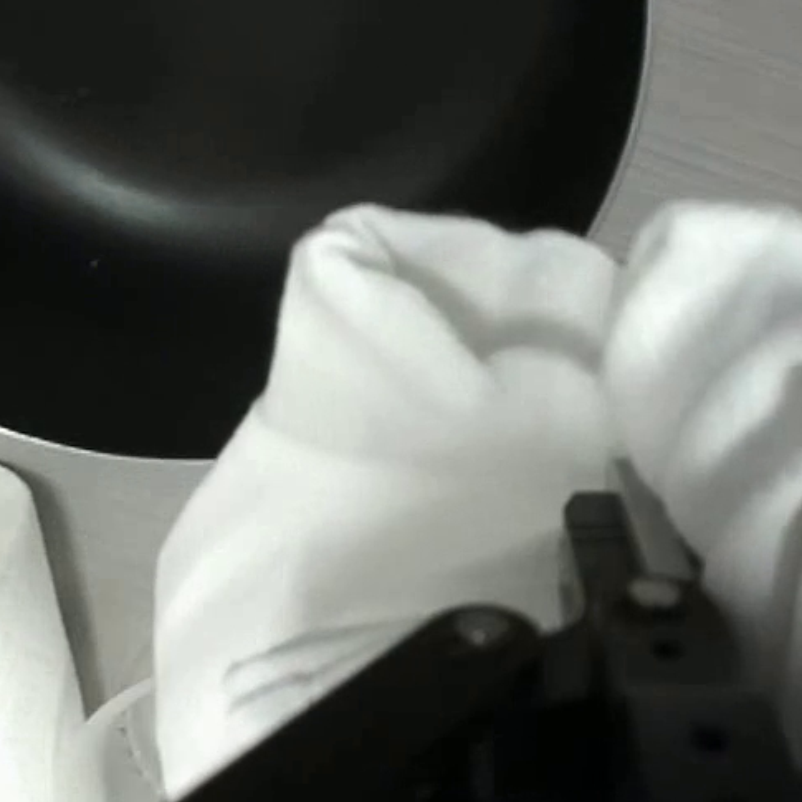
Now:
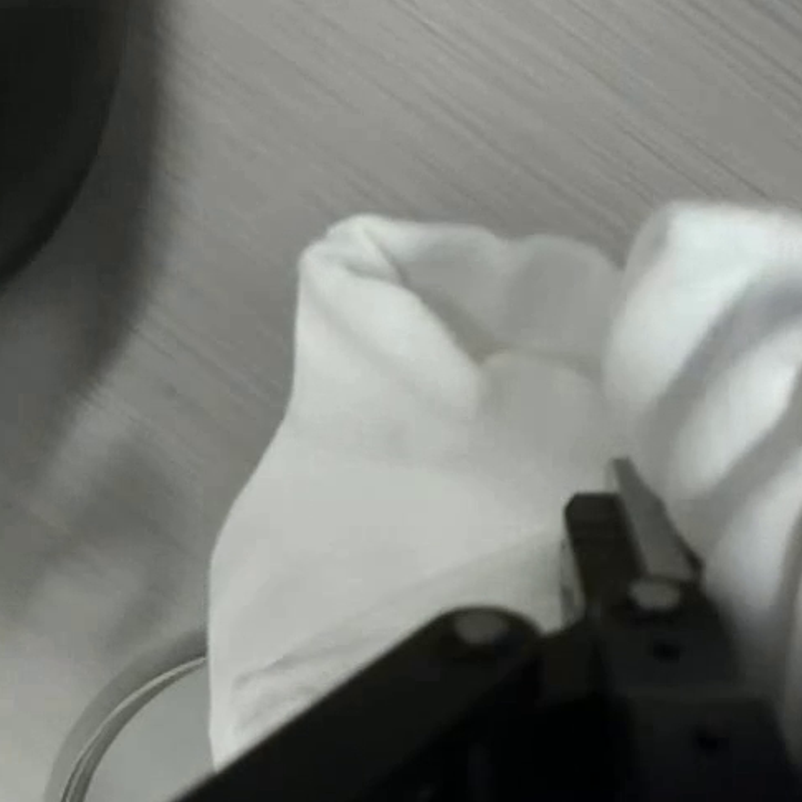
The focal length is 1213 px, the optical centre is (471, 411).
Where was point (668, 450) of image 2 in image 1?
moved
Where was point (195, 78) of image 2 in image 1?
out of view
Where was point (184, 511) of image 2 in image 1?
hidden
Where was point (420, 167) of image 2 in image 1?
out of view
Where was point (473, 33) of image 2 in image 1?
out of view
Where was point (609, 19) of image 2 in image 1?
out of view
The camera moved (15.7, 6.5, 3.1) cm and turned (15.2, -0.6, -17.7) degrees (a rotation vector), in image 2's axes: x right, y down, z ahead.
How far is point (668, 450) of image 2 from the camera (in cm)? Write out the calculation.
Same point in image 1: it moved, so can't triangulate
Depth by eye ≈ 15.3 cm
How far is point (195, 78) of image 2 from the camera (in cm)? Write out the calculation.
Same point in image 1: out of view, so can't triangulate
Depth by eye ≈ 32.7 cm
